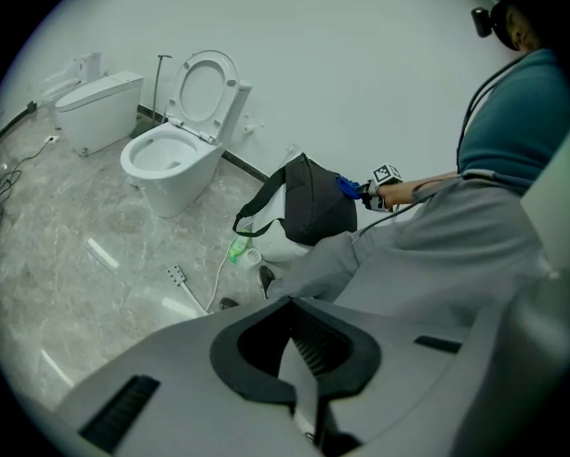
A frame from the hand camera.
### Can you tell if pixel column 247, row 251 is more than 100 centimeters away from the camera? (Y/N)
N

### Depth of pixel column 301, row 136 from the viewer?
From the lens, pixel column 301, row 136 is about 93.0 centimeters away.

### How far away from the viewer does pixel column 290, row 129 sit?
As far as I can tell, pixel column 290, row 129 is 91.0 centimeters from the camera.

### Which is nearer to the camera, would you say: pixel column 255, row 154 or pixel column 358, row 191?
Of pixel column 255, row 154 and pixel column 358, row 191, the shallower in depth is pixel column 358, row 191.

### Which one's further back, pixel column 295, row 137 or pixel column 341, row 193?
Of pixel column 295, row 137 and pixel column 341, row 193, the more distant from the viewpoint is pixel column 295, row 137.

